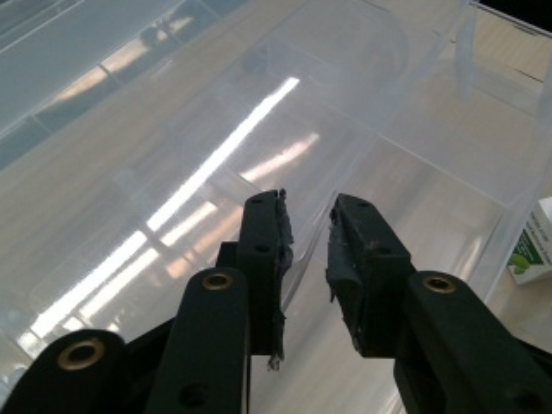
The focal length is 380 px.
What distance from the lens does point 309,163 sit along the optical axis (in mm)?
348

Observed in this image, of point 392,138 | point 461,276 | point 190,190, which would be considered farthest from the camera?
point 392,138

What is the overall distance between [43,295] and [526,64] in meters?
0.531

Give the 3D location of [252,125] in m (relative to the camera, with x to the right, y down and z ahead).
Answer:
(-0.023, -0.080, 0.367)

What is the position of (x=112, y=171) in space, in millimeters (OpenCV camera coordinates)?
(-147, -32, 336)

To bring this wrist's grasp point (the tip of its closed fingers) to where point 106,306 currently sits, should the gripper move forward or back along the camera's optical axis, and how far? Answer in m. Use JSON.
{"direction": "forward", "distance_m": 0.168}

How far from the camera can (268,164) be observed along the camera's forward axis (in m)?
0.347

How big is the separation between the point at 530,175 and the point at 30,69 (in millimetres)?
481

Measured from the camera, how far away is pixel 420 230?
0.320 m

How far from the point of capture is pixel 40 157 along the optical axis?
33.8 centimetres

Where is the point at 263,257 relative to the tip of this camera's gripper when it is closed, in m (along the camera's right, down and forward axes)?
(-0.012, 0.003, -0.035)

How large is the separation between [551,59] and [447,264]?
0.290 metres

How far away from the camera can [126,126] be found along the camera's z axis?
0.359 meters

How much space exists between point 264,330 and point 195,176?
0.895 ft

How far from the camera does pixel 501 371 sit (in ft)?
0.170

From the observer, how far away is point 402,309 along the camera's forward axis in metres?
0.078

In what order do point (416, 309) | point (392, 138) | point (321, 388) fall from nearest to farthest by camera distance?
point (416, 309)
point (321, 388)
point (392, 138)

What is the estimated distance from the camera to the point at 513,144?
1.204ft

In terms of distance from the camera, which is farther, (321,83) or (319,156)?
(321,83)

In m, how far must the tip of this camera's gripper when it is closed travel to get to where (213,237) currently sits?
0.208

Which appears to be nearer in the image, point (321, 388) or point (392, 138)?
point (321, 388)

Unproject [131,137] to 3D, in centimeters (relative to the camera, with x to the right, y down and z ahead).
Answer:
(-13.6, -6.6, 35.3)

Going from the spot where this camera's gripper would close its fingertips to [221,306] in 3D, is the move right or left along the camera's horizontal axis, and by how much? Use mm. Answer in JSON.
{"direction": "left", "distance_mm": 19}

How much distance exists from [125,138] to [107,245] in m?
0.107

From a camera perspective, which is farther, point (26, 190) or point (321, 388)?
point (26, 190)

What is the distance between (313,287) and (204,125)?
0.614 feet

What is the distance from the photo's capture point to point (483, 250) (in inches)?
12.24
